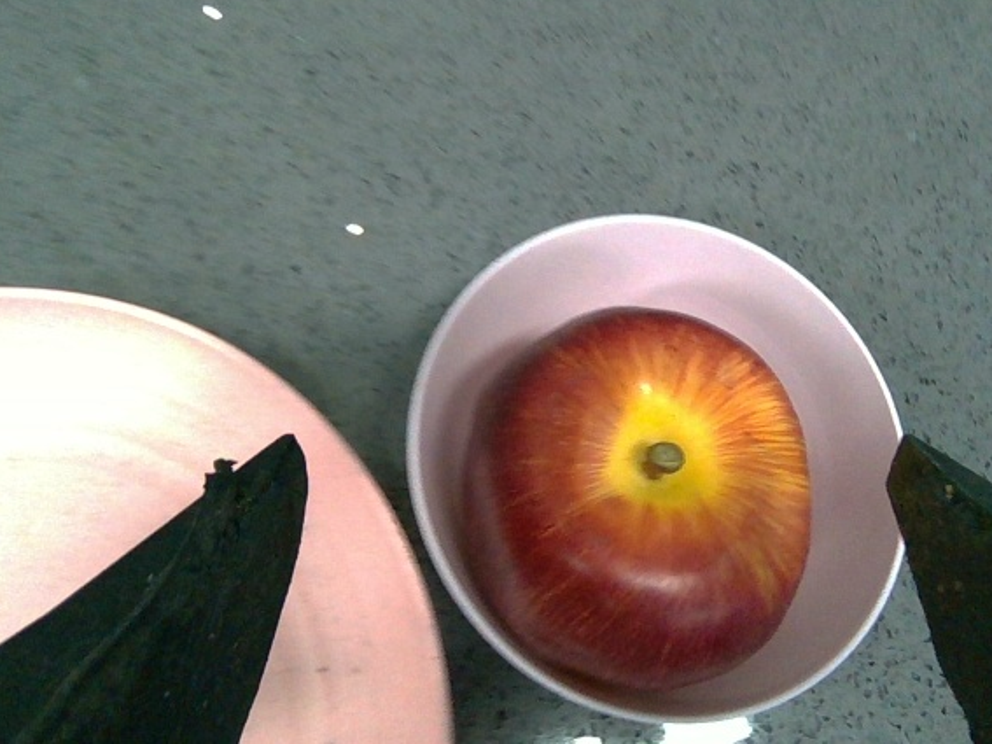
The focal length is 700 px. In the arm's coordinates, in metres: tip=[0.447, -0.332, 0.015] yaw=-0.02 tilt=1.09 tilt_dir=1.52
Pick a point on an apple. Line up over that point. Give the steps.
Apple: at (637, 489)
Where the gripper would land: (564, 531)
Gap right in the image ≈ 0.014 m
Gap up in the image ≈ 0.007 m
Image right, in the arm's axes = (cos(yaw), sin(yaw)) = (cos(-0.02), sin(-0.02)) = (1.000, -0.020)
Image up, in the arm's axes = (-sin(yaw), cos(yaw)) = (0.020, 1.000)
Move = gap right × image right + gap up × image up = 0.014 × (1.000, -0.020) + 0.007 × (0.020, 1.000) = (0.014, 0.007) m
Target = tip + move = (0.447, -0.332) + (0.014, 0.007) = (0.461, -0.325) m
Length of the move = √(0.014² + 0.007²) = 0.016 m
Lined up already (within 0.02 m)? 0.016 < 0.02, so yes
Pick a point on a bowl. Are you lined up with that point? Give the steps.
Bowl: at (606, 261)
Where the gripper would land: (564, 531)
Gap right in the image ≈ 0.016 m
Gap up in the image ≈ 0.081 m
Image right, in the arm's axes = (cos(yaw), sin(yaw)) = (cos(-0.02), sin(-0.02)) = (1.000, -0.020)
Image up, in the arm's axes = (-sin(yaw), cos(yaw)) = (0.020, 1.000)
Move = gap right × image right + gap up × image up = 0.016 × (1.000, -0.020) + 0.081 × (0.020, 1.000) = (0.018, 0.081) m
Target = tip + move = (0.447, -0.332) + (0.018, 0.081) = (0.465, -0.251) m
Length of the move = √(0.018² + 0.081²) = 0.083 m
Lined up (within 0.02 m)? 0.083 ≥ 0.02, so no
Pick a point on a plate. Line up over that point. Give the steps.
Plate: at (104, 403)
Where the gripper would land: (564, 531)
Gap right in the image ≈ -0.113 m
Gap up in the image ≈ 0.040 m
Image right, in the arm's axes = (cos(yaw), sin(yaw)) = (cos(-0.02), sin(-0.02)) = (1.000, -0.020)
Image up, in the arm's axes = (-sin(yaw), cos(yaw)) = (0.020, 1.000)
Move = gap right × image right + gap up × image up = -0.113 × (1.000, -0.020) + 0.040 × (0.020, 1.000) = (-0.112, 0.042) m
Target = tip + move = (0.447, -0.332) + (-0.112, 0.042) = (0.335, -0.290) m
Length of the move = √((-0.112)² + 0.042²) = 0.120 m
Lined up already (within 0.02 m)? 0.120 ≥ 0.02, so no
